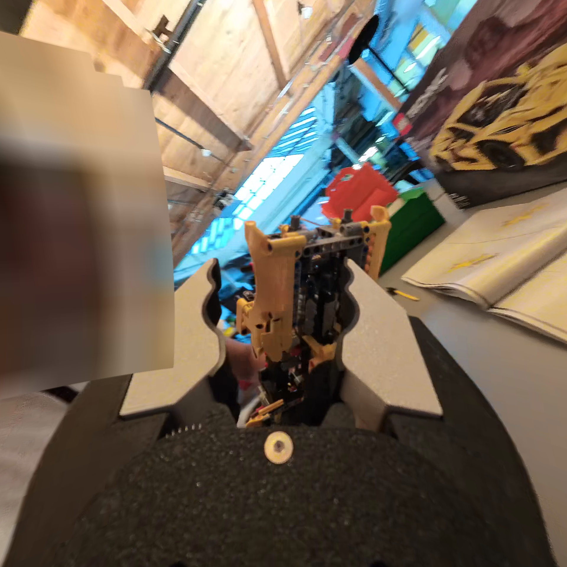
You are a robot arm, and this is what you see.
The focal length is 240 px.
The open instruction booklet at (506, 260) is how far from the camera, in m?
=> About 0.270 m.
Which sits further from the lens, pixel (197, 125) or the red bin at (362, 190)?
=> Pixel (197, 125).
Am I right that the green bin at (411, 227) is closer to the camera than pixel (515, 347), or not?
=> No.
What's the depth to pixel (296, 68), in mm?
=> About 4536 mm.
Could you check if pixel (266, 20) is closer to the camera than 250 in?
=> Yes.
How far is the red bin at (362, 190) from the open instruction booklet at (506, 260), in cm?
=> About 93.4 cm.
